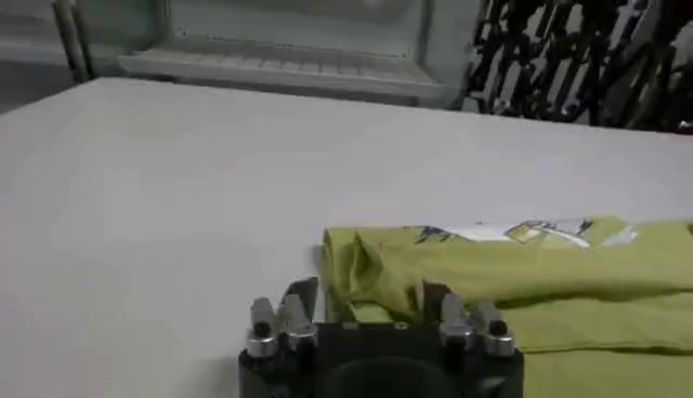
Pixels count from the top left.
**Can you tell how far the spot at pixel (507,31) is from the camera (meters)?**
I'd estimate 1.135 m.

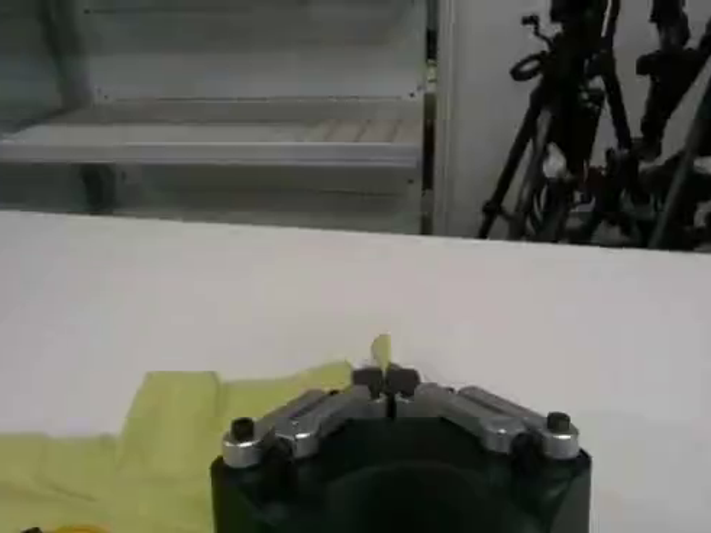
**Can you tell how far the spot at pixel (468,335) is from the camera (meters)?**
I'd estimate 0.251 m.

